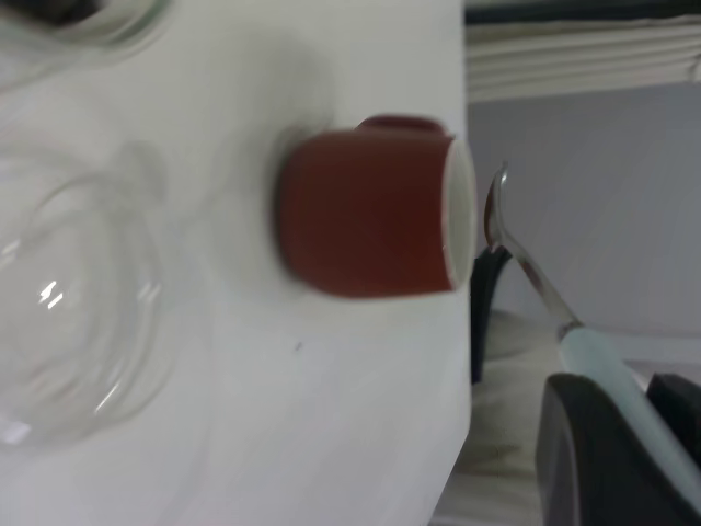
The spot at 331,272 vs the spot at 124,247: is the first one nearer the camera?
no

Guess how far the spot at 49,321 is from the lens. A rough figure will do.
Around 205 mm.

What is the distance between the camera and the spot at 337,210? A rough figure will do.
It's about 317 mm away.

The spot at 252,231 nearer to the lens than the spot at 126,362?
no

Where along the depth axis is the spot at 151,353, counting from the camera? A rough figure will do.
That's 251 mm.

